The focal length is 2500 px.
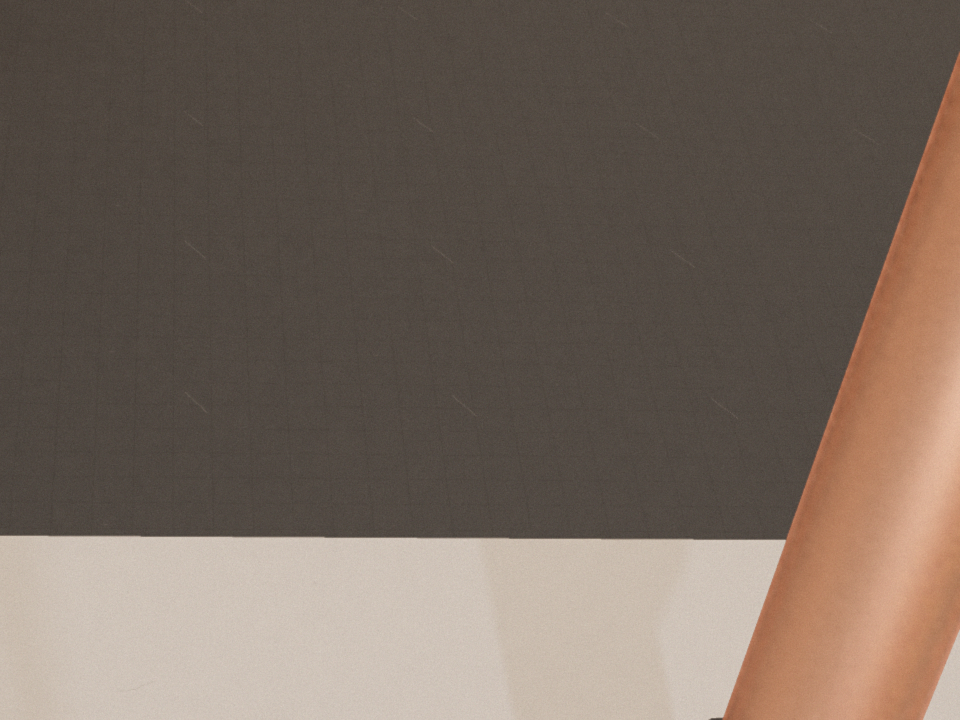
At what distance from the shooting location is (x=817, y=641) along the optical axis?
57.9cm

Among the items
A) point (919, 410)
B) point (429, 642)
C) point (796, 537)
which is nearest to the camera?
point (919, 410)

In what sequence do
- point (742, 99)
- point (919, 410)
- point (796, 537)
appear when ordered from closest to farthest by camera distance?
point (919, 410) → point (796, 537) → point (742, 99)

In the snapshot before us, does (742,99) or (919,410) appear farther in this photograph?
(742,99)

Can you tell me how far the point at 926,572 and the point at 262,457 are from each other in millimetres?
1585

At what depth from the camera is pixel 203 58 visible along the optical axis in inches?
104.22

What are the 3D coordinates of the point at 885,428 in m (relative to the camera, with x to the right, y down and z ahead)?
(0.090, 0.015, 0.552)

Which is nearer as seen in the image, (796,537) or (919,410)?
(919,410)

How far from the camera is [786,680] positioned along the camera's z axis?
1.931ft

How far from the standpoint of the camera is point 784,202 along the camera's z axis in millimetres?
2522

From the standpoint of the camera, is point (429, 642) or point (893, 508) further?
point (429, 642)

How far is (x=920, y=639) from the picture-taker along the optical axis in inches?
22.62

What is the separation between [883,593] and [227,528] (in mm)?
1511

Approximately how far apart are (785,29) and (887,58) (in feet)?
0.394

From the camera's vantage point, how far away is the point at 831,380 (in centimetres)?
228.5

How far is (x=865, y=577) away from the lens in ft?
1.860

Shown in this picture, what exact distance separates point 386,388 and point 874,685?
164.6 cm

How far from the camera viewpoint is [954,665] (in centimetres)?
91.2

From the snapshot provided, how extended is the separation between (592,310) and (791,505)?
0.311 m

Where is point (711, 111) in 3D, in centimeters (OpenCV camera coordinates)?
(24.6, -26.4, 265.4)

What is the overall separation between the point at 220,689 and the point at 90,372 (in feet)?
4.448

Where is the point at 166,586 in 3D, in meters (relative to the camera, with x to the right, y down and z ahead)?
(-0.114, 0.082, 0.908)

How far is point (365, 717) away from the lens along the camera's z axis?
86.3 centimetres
